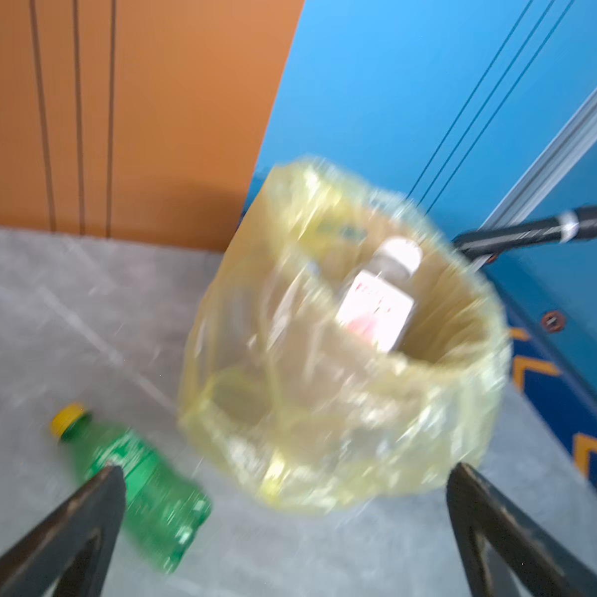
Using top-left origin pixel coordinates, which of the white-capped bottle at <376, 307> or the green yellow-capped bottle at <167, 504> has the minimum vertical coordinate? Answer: the white-capped bottle
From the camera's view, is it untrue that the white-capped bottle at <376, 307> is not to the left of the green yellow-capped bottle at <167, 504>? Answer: no
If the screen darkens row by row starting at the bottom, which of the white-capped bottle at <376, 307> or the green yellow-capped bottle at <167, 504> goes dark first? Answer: the green yellow-capped bottle
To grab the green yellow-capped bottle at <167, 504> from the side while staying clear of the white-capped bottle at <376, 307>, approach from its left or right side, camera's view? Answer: left
